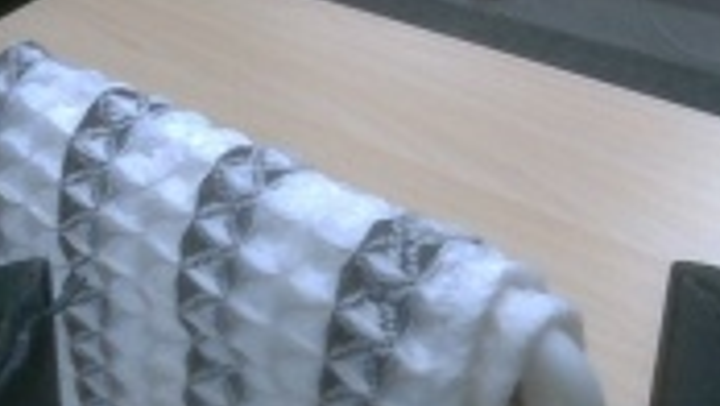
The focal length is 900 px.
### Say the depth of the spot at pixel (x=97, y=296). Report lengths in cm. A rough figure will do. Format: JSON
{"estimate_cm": 19}

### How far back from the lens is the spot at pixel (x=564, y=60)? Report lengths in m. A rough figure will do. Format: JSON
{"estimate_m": 1.68}

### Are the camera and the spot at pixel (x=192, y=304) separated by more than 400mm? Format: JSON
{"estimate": false}

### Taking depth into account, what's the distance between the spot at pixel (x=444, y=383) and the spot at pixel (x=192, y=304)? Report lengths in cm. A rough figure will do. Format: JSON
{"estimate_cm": 6}

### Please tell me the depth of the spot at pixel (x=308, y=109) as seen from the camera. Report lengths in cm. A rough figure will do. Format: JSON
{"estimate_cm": 53}

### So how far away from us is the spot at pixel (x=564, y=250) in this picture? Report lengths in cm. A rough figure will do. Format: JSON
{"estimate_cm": 43}

